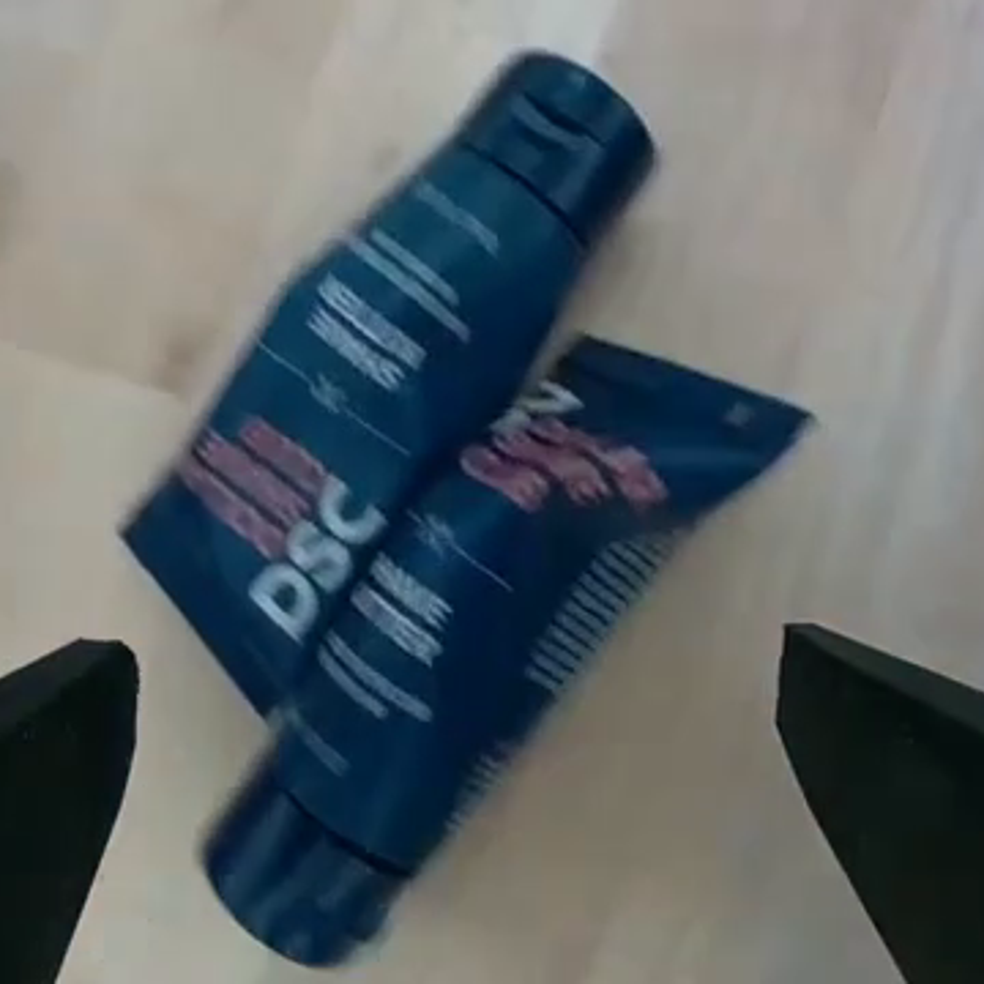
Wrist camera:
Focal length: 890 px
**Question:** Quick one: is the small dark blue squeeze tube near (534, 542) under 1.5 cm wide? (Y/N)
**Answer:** N

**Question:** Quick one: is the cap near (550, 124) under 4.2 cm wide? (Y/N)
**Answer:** Y

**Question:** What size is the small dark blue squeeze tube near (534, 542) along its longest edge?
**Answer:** Approximately 9.6 cm.

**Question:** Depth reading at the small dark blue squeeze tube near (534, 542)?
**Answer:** 11.4 cm from the camera.

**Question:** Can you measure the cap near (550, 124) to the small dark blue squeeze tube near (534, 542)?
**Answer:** They're about 5.8 cm apart.

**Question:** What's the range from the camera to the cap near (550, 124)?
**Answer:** Somewhere near 12.2 cm.

